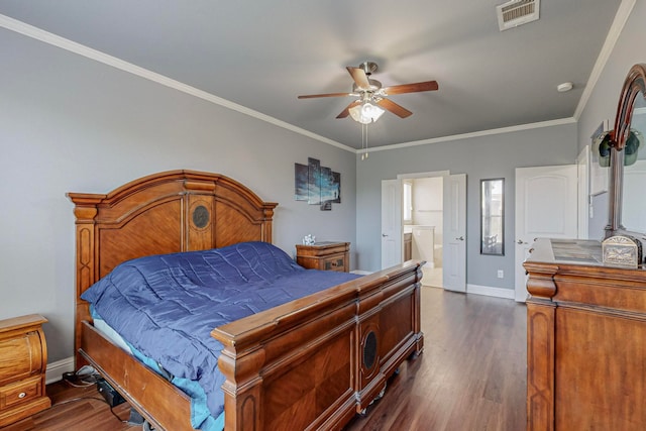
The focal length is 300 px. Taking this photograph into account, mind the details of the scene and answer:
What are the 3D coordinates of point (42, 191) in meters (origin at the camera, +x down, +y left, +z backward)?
(-0.18, 2.13, -2.30)

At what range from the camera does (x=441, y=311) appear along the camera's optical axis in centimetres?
406

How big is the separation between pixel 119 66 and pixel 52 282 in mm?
1906

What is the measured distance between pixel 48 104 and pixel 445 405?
366 cm

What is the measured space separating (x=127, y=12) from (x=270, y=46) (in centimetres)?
98

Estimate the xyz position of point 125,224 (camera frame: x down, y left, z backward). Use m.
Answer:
(0.08, 1.72, -2.64)

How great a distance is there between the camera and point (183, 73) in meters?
2.90

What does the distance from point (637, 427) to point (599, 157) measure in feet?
7.89

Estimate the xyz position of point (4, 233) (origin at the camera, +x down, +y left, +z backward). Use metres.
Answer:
(0.13, 2.25, -2.13)

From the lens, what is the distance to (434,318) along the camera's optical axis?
3.80 meters

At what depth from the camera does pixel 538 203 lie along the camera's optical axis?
14.3 feet

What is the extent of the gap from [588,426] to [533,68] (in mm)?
2836

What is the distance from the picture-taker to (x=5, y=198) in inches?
84.0

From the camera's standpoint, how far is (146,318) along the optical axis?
1771 millimetres

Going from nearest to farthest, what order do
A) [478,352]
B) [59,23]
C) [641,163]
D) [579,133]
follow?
[641,163], [59,23], [478,352], [579,133]

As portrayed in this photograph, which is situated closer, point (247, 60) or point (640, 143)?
point (640, 143)

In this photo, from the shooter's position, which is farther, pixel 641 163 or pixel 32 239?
pixel 32 239

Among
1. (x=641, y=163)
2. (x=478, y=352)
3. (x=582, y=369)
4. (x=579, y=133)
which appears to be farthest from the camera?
(x=579, y=133)

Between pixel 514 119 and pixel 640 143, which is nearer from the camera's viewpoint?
pixel 640 143

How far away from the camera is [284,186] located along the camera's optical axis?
4438 millimetres

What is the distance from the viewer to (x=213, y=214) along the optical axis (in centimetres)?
325

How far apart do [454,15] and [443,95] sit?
1.39 meters

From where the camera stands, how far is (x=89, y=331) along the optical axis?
227 cm
